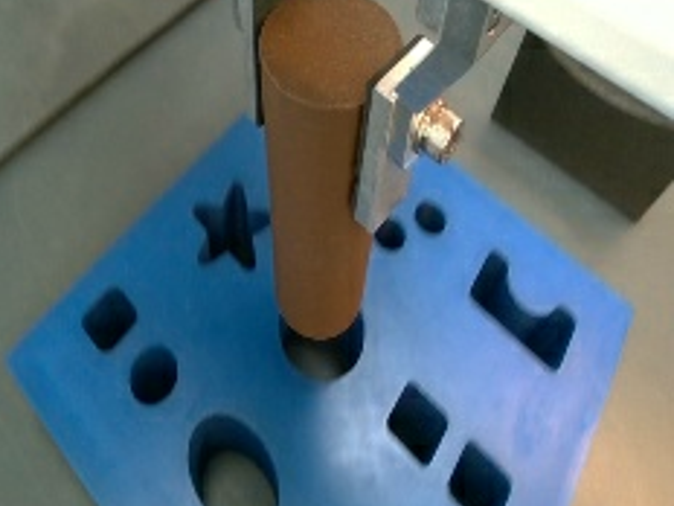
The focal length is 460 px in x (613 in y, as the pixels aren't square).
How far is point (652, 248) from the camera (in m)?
0.324
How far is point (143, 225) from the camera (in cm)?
25.3
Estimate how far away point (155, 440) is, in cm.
20.3
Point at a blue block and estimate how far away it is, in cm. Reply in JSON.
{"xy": [445, 463], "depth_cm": 20.4}
